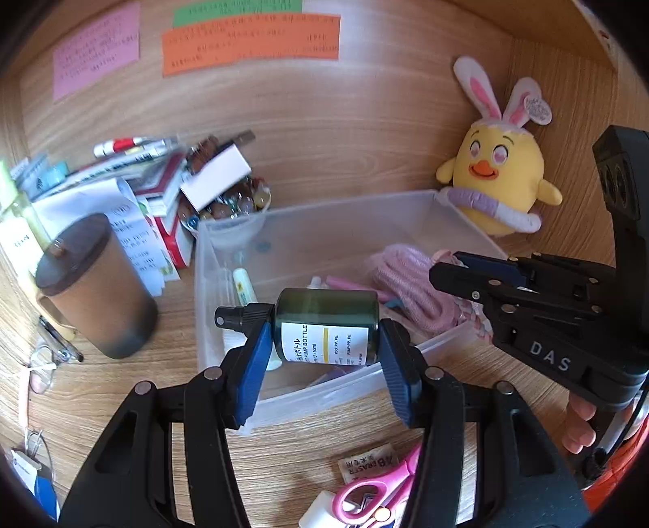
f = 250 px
What is the depth value of the surface at <242, 175>?
=> 23.5 centimetres
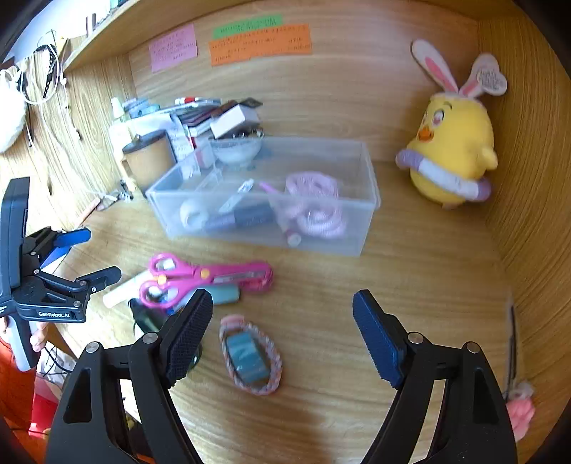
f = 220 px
What is the depth value of the surface at <136, 287>?
=> 19.1 centimetres
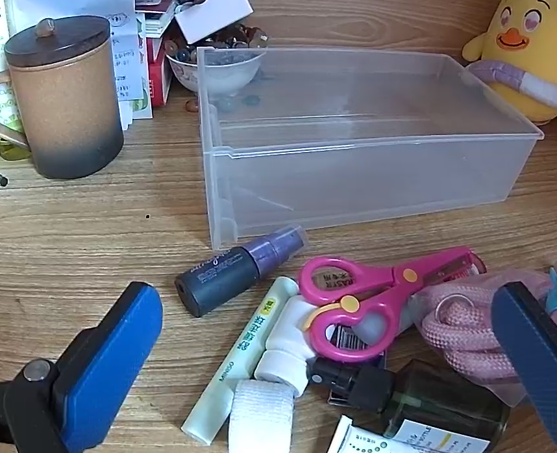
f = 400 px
What is the depth value of the surface at <23, 112>?
=> 25.6 centimetres
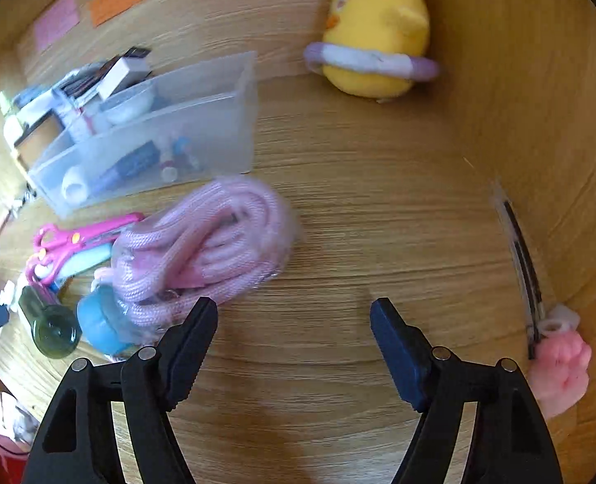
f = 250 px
What is the depth value of the surface at <306, 122>?
=> 26.0 centimetres
